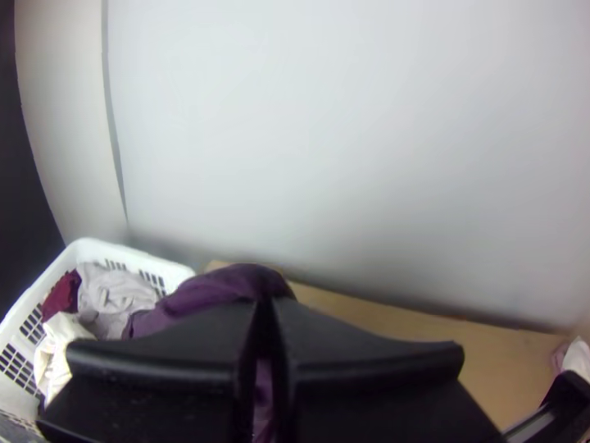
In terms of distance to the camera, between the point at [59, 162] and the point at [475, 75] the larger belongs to the point at [59, 162].
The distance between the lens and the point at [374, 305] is 61.0 centimeters.
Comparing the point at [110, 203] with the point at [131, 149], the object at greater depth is the point at [110, 203].
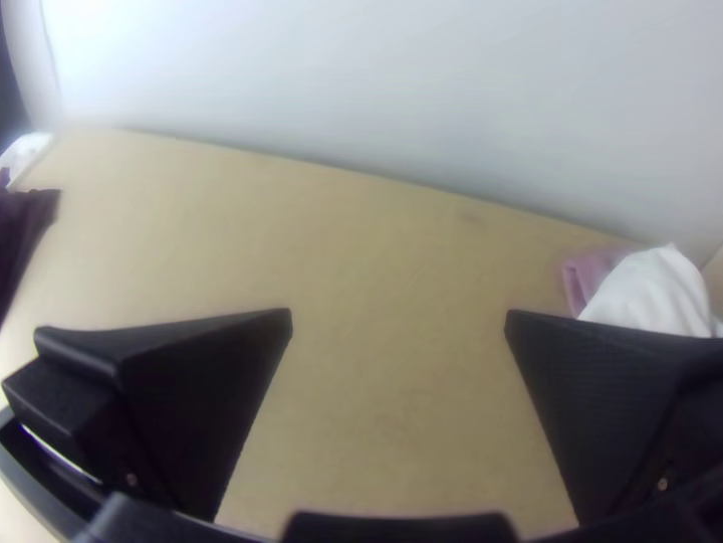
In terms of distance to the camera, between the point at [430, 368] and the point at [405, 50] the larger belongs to the point at [405, 50].
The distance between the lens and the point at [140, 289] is 33.7 centimeters.
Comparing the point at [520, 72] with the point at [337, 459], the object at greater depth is the point at [520, 72].
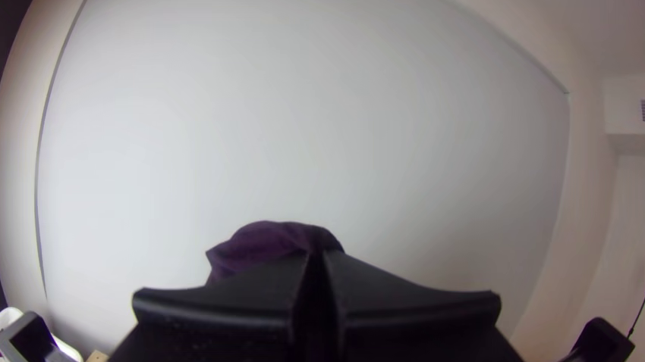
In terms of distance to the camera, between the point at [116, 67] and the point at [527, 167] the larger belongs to the point at [527, 167].
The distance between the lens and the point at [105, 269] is 51.0 centimeters.
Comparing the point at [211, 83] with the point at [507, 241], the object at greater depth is the point at [507, 241].
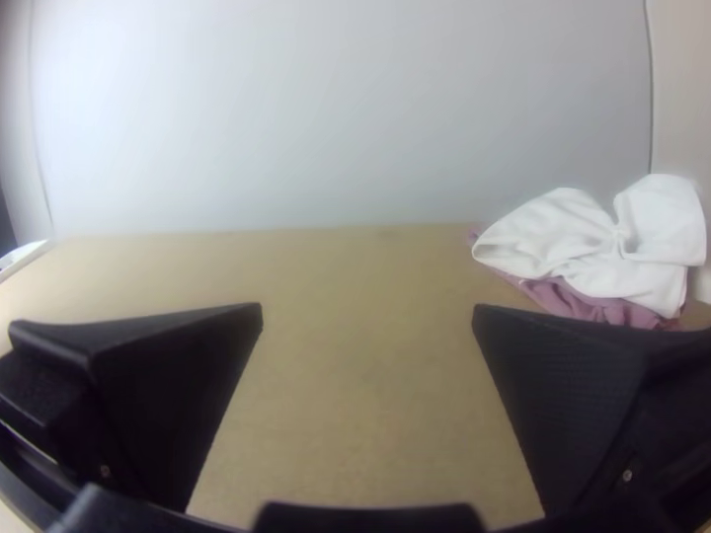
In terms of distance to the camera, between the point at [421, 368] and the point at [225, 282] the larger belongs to the point at [225, 282].
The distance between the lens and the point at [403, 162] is 62.7 centimeters.
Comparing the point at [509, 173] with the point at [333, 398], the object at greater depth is the point at [509, 173].
